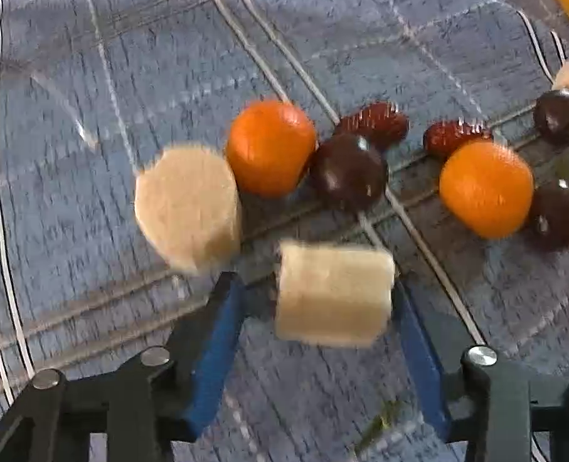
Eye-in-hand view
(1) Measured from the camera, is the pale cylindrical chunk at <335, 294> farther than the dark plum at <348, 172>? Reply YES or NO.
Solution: NO
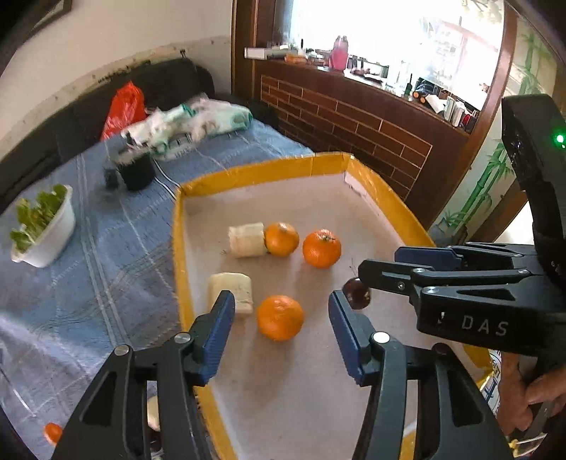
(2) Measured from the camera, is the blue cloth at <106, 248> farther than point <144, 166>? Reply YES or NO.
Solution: NO
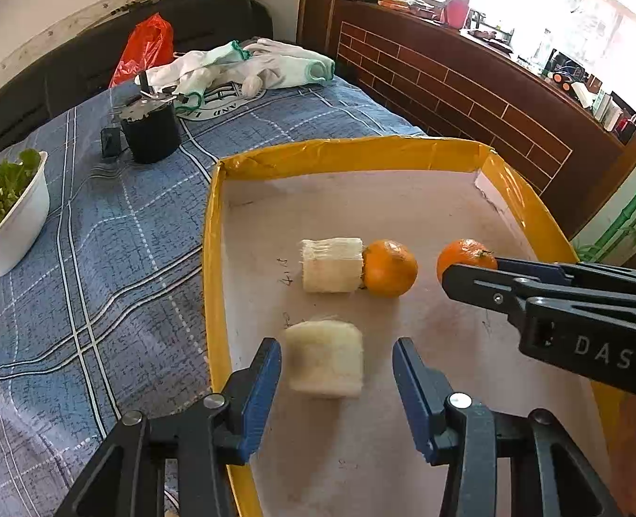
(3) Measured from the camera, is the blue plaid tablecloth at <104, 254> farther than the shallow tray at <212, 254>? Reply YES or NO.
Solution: YES
